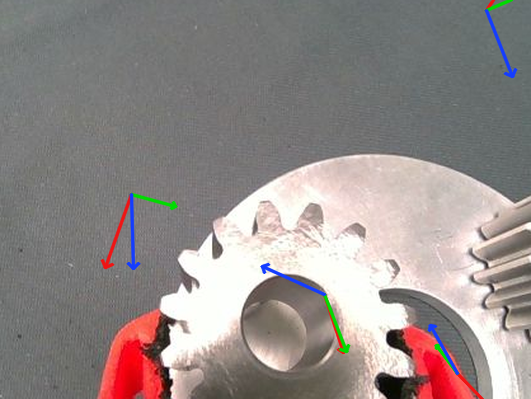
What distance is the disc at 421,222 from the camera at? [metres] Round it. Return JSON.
{"value_m": 0.15}

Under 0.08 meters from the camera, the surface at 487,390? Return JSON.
{"value": false}

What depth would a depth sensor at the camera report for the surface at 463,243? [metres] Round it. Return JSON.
{"value_m": 0.15}

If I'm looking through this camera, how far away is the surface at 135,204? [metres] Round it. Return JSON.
{"value_m": 0.15}

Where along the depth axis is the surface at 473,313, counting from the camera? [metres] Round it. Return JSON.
{"value_m": 0.15}

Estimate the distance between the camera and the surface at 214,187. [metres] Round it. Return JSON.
{"value_m": 0.15}

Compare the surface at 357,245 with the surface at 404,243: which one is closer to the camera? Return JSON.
{"value": "surface at 357,245"}

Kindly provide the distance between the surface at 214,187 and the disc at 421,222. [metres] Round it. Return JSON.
{"value_m": 0.06}

